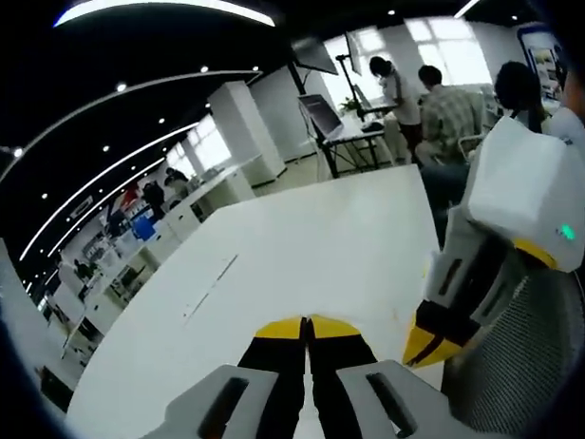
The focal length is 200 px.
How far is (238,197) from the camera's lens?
3.186 meters

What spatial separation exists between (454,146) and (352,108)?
2448 mm

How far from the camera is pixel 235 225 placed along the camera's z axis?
0.902 meters

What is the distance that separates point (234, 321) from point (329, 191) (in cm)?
56.5

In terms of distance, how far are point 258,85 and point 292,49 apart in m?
4.799

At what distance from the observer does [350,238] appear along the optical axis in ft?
1.543

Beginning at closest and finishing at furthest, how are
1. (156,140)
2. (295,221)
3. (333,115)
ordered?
1. (295,221)
2. (333,115)
3. (156,140)

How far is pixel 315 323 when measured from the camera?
0.092 metres

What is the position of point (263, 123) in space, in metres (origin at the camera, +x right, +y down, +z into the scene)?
(-0.719, -2.328, 4.461)

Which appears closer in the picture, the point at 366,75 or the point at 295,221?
the point at 295,221

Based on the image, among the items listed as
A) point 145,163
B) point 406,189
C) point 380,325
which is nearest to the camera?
point 380,325

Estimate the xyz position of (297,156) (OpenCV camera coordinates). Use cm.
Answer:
(12.5, -163.3, 505.0)

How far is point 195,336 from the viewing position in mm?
394

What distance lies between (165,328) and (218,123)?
16.266ft

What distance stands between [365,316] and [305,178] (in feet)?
11.621

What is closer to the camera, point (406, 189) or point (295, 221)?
point (406, 189)

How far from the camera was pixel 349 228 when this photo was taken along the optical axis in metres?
0.510

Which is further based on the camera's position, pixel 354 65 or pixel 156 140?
pixel 156 140

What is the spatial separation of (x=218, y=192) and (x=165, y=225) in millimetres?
1311

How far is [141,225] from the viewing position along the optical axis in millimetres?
1878

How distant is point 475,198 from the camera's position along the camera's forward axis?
67 millimetres

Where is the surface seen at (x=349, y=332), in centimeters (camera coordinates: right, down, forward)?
(2.6, 5.3, 8.1)

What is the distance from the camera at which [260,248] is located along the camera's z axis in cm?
62.3
